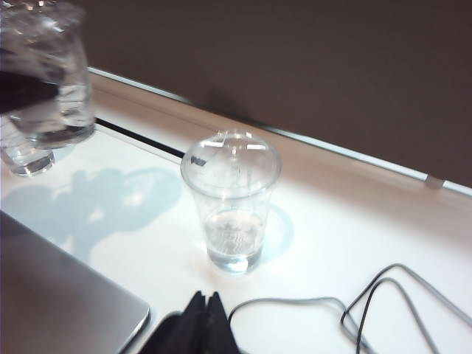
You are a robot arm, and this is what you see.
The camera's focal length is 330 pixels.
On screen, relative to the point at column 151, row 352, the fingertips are higher.
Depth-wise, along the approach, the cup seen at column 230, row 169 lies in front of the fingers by 0.20 metres.
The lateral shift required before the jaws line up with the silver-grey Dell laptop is 0.18 metres to the left.
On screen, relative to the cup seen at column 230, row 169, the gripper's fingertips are lower.
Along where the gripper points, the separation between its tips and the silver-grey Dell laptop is 0.16 metres.
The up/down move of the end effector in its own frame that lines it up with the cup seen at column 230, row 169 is 0.07 metres down.
